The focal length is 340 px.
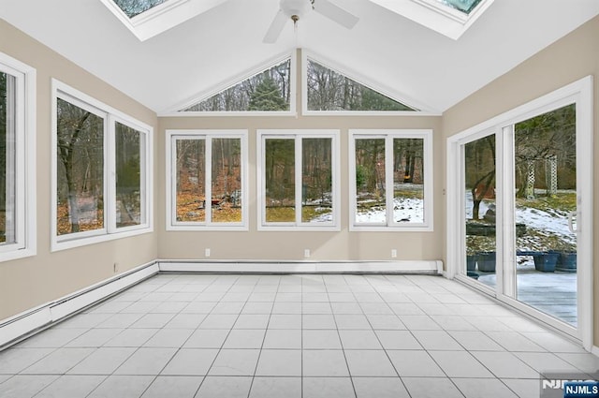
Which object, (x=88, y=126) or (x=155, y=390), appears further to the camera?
(x=88, y=126)

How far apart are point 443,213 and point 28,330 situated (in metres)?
5.38

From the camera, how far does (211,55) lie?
182 inches

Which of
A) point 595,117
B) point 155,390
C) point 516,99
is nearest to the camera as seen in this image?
point 155,390

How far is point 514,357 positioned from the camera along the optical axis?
2.60 m

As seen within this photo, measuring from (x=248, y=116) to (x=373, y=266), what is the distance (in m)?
3.20

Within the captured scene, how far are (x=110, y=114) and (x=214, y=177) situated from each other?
183cm

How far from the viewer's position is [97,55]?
3594mm

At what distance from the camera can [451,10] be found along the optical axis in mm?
3453

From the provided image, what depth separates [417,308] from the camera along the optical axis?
3.78 metres

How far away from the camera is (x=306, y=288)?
15.1 feet

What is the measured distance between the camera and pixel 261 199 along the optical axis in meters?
5.60

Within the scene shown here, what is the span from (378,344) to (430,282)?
98.3 inches

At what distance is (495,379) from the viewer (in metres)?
2.28

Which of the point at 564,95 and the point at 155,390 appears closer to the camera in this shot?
the point at 155,390

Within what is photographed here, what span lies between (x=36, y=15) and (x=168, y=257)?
12.2ft

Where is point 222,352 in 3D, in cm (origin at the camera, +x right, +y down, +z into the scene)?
(-61, 121, 267)

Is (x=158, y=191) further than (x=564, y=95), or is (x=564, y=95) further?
(x=158, y=191)

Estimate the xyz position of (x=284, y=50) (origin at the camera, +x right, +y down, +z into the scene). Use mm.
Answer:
(-233, -2391, 5426)

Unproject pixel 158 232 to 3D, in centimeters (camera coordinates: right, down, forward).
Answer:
(-234, 56, 560)

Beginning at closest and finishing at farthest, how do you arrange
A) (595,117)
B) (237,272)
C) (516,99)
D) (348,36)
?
1. (595,117)
2. (516,99)
3. (348,36)
4. (237,272)

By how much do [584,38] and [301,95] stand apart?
369cm

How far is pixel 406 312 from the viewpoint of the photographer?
3.65 m
